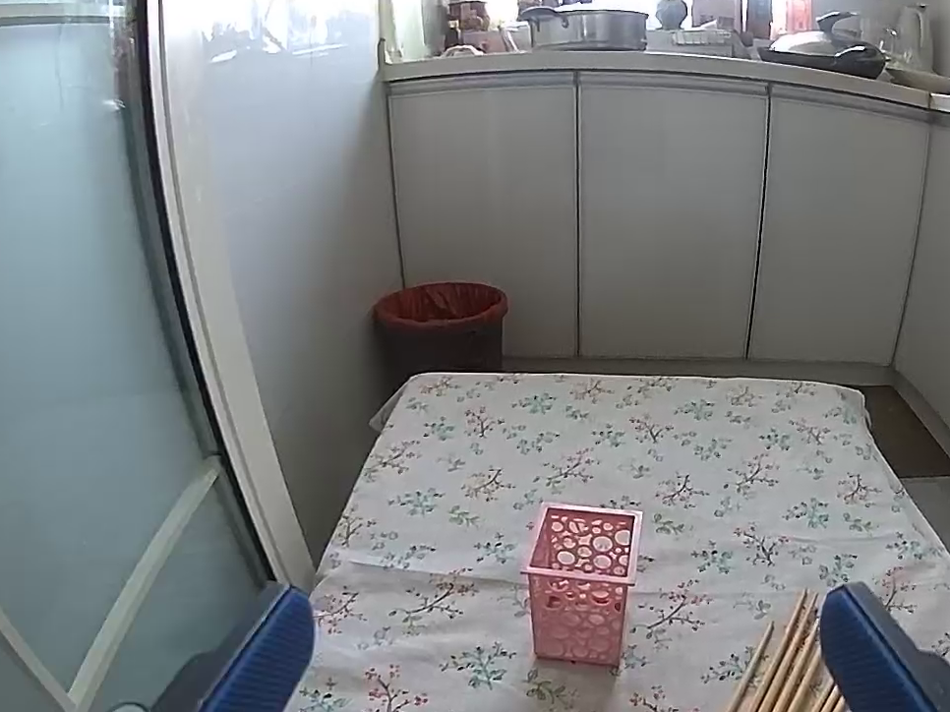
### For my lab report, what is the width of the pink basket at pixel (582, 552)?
Approximately 69 millimetres.

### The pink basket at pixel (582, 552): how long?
Looks like 119 millimetres.

